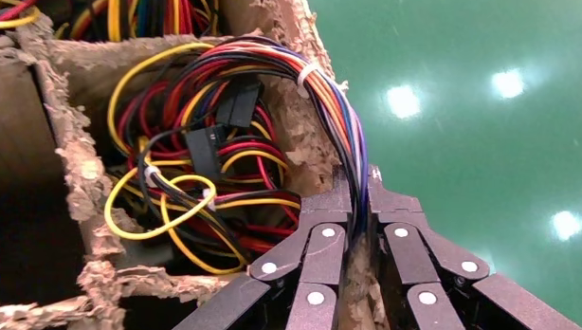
Is it more than 30 cm from the camera to the spot at pixel (74, 168)?
Nope.
So how far away from us is the spot at pixel (261, 19) in this picture in cm?
Relative to the camera, the spot at pixel (261, 19) sits at a depth of 20.0 cm.
depth of the spot at pixel (34, 48)
Report lengths in cm.
The photo places the spot at pixel (34, 48) at a depth of 16.0 cm.
Distance of the spot at pixel (240, 173) relative to the spot at pixel (34, 48) in cm?
The segment joining the spot at pixel (34, 48) and the spot at pixel (240, 173) has a length of 8.9 cm.
